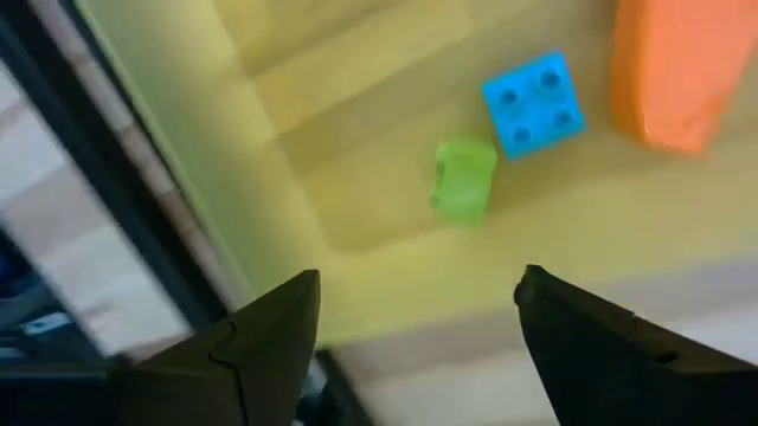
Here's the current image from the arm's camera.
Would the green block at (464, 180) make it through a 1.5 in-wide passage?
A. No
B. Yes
B.
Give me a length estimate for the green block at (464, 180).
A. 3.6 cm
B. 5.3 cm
A.
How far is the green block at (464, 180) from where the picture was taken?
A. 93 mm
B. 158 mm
B.
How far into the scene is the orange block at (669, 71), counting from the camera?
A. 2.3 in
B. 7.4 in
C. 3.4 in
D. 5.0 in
D.
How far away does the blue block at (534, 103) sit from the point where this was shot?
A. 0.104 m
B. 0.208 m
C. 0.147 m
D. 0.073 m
C.
